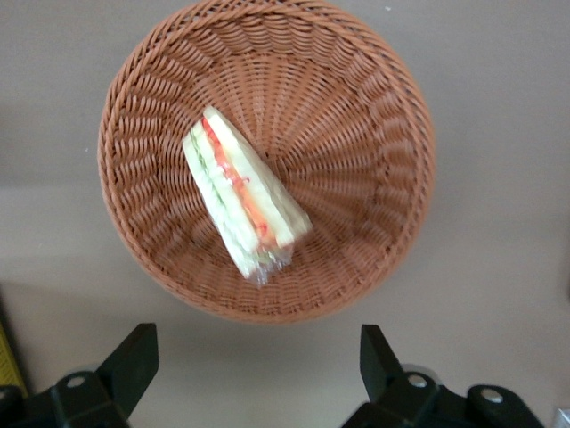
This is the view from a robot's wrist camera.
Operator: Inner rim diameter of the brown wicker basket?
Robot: approximately 27.5 centimetres
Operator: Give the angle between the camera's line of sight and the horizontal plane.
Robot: approximately 71°
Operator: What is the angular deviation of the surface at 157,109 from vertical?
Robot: approximately 28°
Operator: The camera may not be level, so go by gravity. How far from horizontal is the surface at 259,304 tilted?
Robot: approximately 55°
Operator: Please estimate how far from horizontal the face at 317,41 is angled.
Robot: approximately 65°
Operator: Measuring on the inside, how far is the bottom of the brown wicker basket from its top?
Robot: approximately 4.3 centimetres
